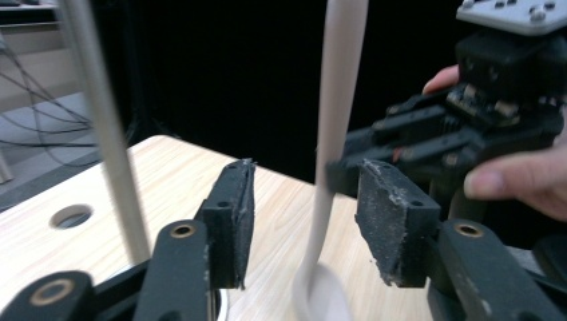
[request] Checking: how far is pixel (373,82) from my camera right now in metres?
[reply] 0.959 m
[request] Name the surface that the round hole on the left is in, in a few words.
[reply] In the light wooden tabletop.
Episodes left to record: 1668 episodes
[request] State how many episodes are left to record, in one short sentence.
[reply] There are 1668 episodes left to record.
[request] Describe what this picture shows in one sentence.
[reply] Black gripper jaws are open on either side of a pale, upright handle-like object above a light wooden table, while a hand holds another black gripper device on the right.
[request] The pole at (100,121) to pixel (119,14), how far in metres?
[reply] 1.267 m
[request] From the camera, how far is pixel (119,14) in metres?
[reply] 1.163 m
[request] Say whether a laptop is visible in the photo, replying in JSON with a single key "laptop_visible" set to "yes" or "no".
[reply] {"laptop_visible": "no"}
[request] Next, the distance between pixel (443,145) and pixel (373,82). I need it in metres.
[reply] 0.859 m
